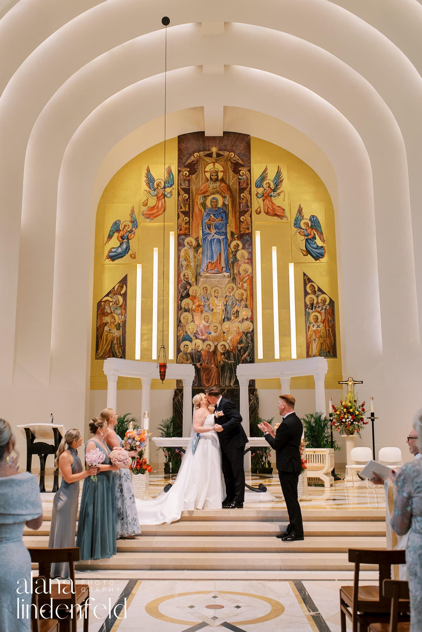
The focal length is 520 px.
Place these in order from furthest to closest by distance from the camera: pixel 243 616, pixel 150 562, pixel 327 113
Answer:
pixel 327 113 > pixel 150 562 > pixel 243 616

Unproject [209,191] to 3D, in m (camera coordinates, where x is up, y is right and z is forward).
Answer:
(4.22, -0.06, 17.59)

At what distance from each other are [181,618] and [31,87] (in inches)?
447

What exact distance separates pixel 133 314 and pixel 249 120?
7381 mm

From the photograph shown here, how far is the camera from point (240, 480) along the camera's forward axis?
7.80 metres

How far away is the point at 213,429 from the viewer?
7730 millimetres

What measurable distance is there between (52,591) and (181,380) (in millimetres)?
12317

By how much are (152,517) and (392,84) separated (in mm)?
10118

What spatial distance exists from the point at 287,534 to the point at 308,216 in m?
12.5

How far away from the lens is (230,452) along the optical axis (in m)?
7.82

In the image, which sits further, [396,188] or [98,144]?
[98,144]

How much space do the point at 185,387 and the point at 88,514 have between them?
9.85m

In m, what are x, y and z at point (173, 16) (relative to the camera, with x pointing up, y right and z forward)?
(6.82, -0.84, 11.84)

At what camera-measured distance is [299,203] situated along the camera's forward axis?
17.3 metres

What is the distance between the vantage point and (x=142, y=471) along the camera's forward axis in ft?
30.2

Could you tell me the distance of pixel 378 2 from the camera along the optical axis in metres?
10.3

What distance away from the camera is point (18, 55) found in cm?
1062

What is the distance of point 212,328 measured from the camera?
16.6 m

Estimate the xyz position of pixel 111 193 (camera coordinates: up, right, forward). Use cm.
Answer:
(410, -333, 1745)

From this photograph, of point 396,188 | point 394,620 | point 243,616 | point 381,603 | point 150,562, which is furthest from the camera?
point 396,188

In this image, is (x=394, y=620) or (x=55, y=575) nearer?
(x=394, y=620)

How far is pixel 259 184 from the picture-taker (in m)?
17.5

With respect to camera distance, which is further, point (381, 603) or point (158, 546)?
point (158, 546)
